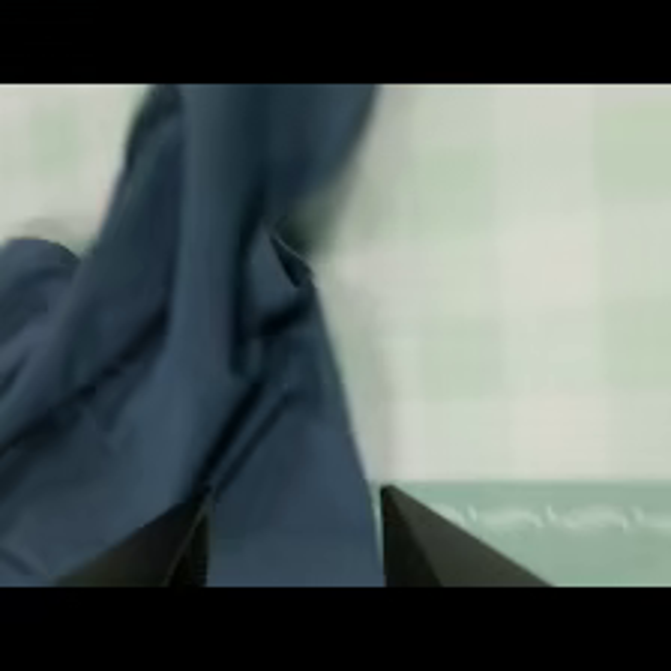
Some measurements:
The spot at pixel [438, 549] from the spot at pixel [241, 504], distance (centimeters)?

~23.9 centimeters.

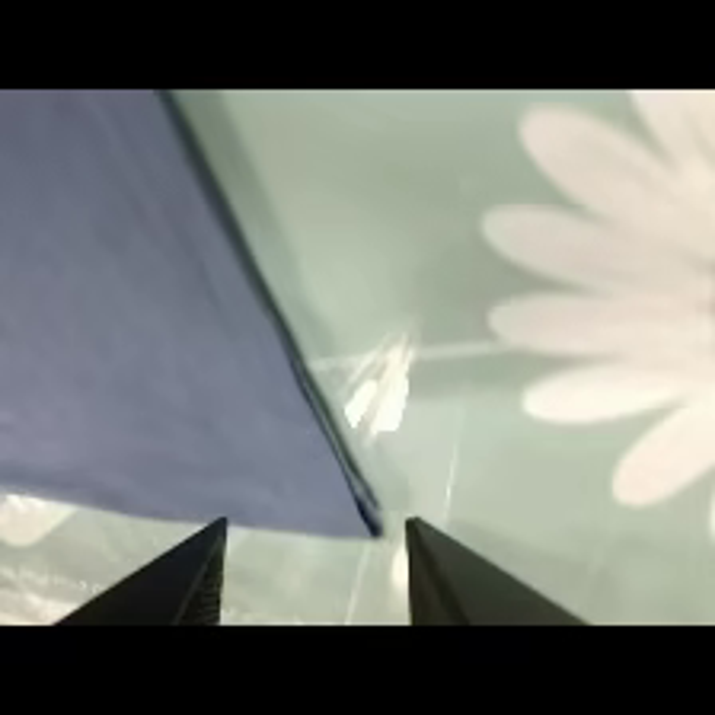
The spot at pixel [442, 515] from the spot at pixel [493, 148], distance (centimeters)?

~12.5 centimeters.

